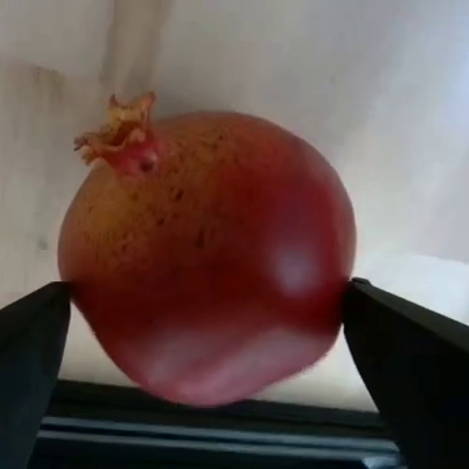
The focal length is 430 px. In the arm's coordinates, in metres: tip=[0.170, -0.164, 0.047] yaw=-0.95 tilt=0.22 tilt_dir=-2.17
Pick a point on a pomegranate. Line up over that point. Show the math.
Pomegranate: pixel (207, 254)
Going straight down, the gripper lands at: (215, 304)
Offset right in the picture ≈ -0.003 m
Offset up in the picture ≈ 0.021 m
Picture right, in the arm's axes = (cos(yaw), sin(yaw)) = (cos(-0.95), sin(-0.95)) = (0.582, -0.813)
Picture up, in the arm's axes = (-sin(yaw), cos(yaw)) = (0.813, 0.582)
Move = offset right · picture right + offset up · picture up = -0.003 · (0.582, -0.813) + 0.021 · (0.813, 0.582) = (0.015, 0.015) m
New position = tip + move = (0.170, -0.164) + (0.015, 0.015) = (0.185, -0.149) m
Distance to move = √(0.015² + 0.015²) = 0.021 m
Lined up to begin with (within 0.02 m)? 0.021 ≥ 0.02, so no
